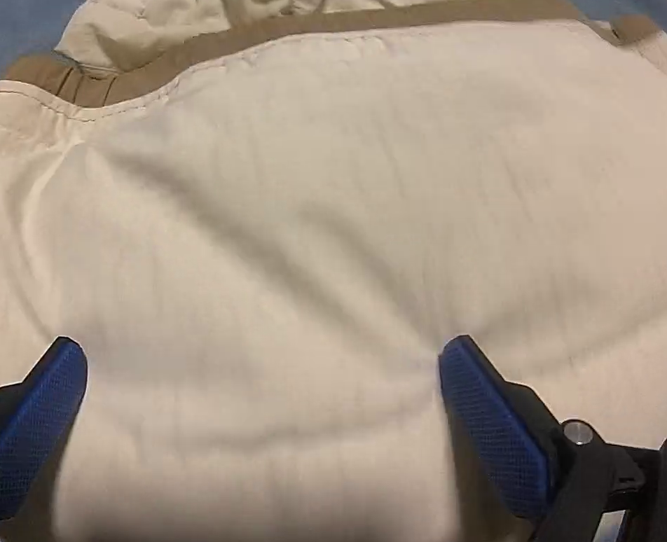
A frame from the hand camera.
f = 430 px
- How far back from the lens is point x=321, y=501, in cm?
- Its depth is about 10.0 cm.
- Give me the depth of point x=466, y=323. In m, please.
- Roughly 0.125 m from the viewpoint.
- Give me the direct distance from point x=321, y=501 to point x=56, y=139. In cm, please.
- roughly 19.1 cm
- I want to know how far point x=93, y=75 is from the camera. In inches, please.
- That's 7.0 in.
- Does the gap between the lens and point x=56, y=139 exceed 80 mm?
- yes
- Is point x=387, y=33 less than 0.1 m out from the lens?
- no
